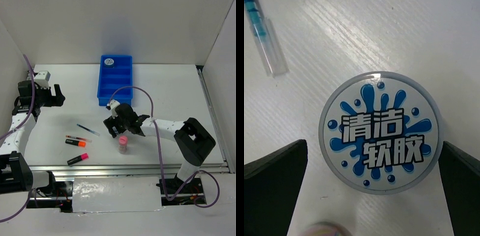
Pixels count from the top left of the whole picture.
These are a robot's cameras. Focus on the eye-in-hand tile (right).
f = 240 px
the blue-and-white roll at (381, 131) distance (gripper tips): 29 mm.
